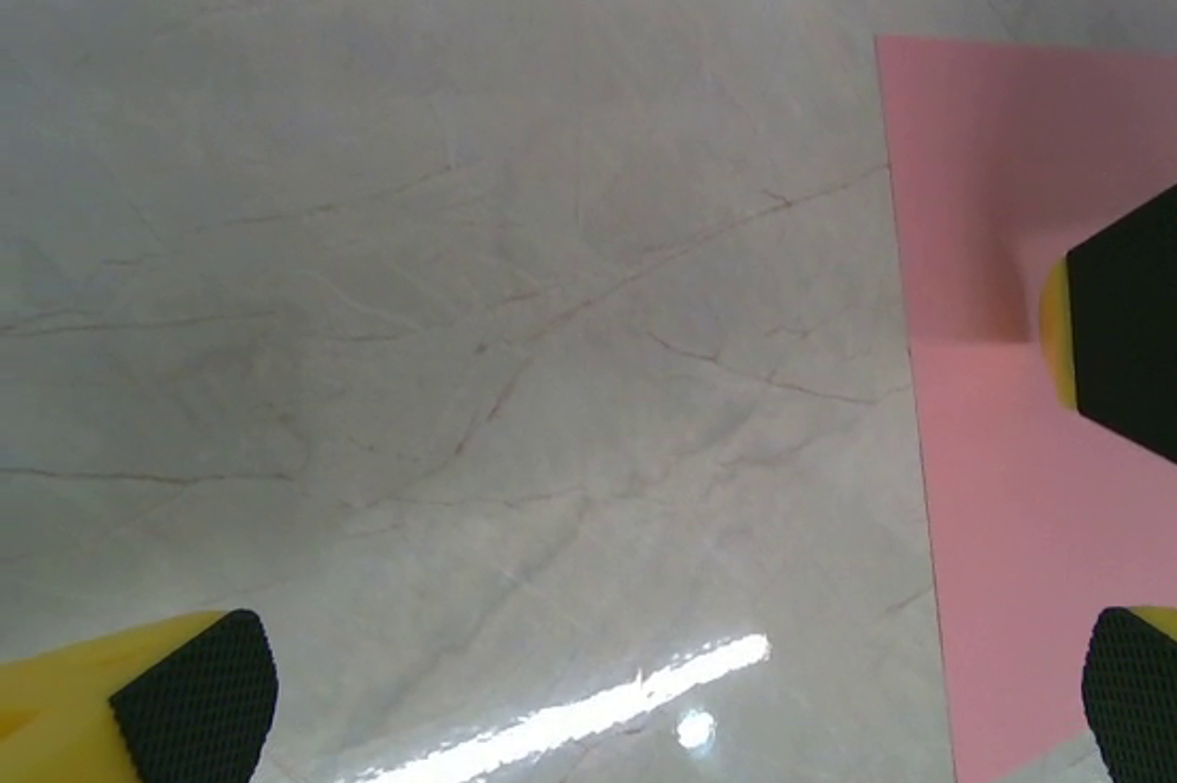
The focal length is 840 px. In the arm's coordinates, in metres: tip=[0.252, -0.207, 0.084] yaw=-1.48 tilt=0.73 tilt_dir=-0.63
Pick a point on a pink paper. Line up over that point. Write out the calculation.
Pink paper: pixel (1024, 147)
Spot straight below the gripper: (483, 554)
Offset right in the picture ≈ 0.146 m
Offset up in the picture ≈ 0.095 m
Picture right, in the arm's axes = (cos(yaw), sin(yaw)) = (cos(-1.48), sin(-1.48)) = (0.091, -0.996)
Picture up, in the arm's axes = (-sin(yaw), cos(yaw)) = (0.996, 0.091)
Move = offset right × picture right + offset up × picture up = 0.146 × (0.091, -0.996) + 0.095 × (0.996, 0.091) = (0.108, -0.137) m
Goal = tip + move = (0.252, -0.207) + (0.108, -0.137) = (0.360, -0.344) m
Length of the move = √(0.108² + (-0.137)²) = 0.174 m
Lined up before the move (within 0.02 m)? 0.174 ≥ 0.02, so no
